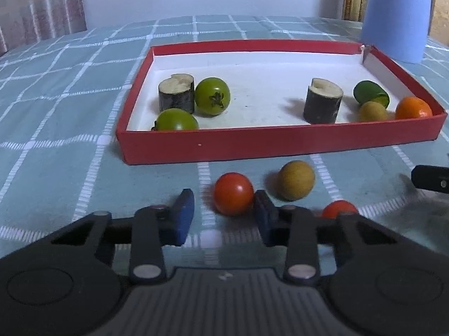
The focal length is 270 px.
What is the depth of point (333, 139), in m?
0.199
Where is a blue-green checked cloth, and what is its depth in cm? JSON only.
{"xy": [34, 153], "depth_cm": 20.7}
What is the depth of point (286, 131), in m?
0.188
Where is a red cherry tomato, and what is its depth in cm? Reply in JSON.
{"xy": [233, 194], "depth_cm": 15.2}
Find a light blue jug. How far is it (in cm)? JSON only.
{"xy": [398, 6], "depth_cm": 37.6}
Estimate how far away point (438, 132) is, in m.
0.215
